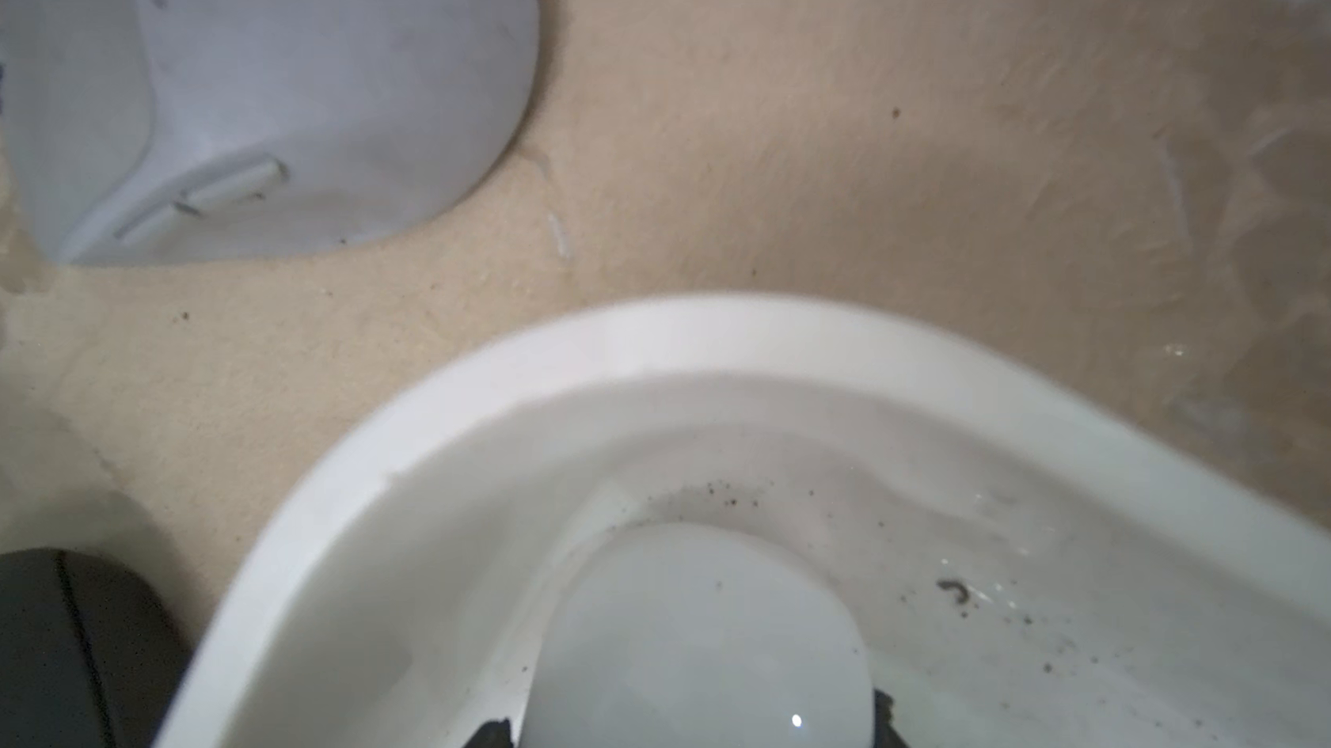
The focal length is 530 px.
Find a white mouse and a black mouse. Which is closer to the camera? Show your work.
White mouse: pixel (696, 739), depth ≈ 7.4 cm
Black mouse: pixel (57, 643), depth ≈ 10.6 cm
Compare the depths: 7.4 < 10.6
Answer: white mouse
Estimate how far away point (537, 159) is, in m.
0.111
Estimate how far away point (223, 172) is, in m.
0.084
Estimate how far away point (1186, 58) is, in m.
0.096
